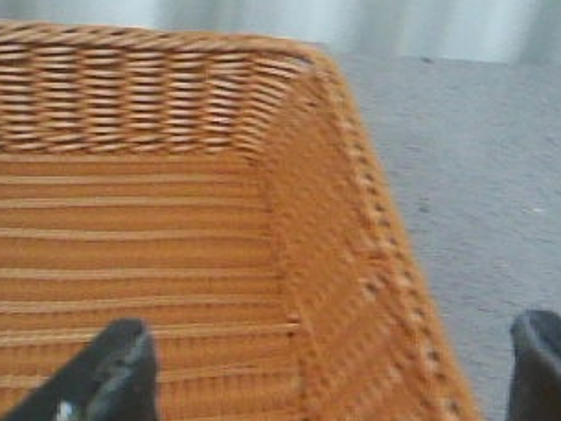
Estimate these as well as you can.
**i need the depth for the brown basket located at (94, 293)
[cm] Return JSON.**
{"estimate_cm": 38.9}

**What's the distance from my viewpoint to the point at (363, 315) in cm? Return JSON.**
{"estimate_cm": 35.2}

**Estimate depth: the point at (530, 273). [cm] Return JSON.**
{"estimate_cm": 46.5}

